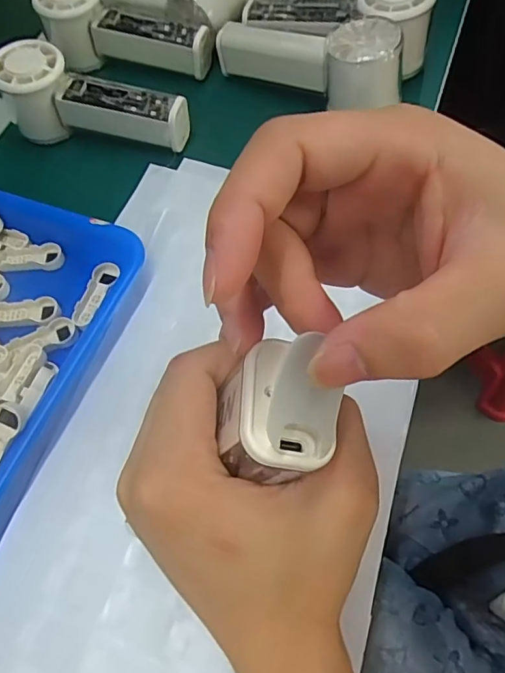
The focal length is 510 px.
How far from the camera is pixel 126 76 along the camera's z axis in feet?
1.550

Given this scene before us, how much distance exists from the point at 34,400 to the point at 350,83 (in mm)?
313

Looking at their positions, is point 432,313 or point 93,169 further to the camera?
point 93,169

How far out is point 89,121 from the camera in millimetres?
400

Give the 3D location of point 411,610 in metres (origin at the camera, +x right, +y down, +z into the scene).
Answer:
(0.110, 0.191, 0.360)

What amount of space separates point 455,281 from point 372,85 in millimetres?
301

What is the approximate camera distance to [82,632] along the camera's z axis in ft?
0.836

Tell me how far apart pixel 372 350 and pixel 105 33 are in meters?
0.428

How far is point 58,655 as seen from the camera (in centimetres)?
25.1

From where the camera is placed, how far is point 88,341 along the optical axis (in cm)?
33.0

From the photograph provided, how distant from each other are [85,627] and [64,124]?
36.4cm

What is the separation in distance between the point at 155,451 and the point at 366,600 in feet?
0.876

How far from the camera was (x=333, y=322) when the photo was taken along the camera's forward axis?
0.482 feet

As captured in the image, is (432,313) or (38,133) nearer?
(432,313)

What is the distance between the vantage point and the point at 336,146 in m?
0.129

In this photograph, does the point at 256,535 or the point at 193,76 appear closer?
the point at 256,535

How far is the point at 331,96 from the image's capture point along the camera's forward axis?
400 millimetres

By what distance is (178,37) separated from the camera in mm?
424

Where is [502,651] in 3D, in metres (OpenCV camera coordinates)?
(0.168, 0.212, 0.350)

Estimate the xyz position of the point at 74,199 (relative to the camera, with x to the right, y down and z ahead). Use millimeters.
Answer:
(-164, -126, 464)

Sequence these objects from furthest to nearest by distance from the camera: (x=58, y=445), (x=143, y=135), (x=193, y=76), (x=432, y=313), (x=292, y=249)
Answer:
(x=193, y=76) → (x=143, y=135) → (x=58, y=445) → (x=292, y=249) → (x=432, y=313)

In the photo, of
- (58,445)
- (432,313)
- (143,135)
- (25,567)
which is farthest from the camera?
(143,135)

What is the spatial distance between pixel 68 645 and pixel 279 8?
1.565 feet
